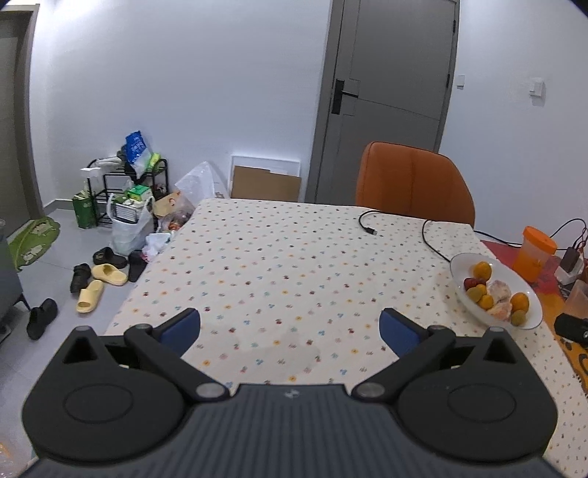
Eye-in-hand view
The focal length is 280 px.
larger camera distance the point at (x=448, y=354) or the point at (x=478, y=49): point at (x=478, y=49)
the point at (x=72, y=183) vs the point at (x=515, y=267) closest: point at (x=515, y=267)
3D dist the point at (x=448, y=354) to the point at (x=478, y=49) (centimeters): 190.0
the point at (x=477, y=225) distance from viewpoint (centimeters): 123.9
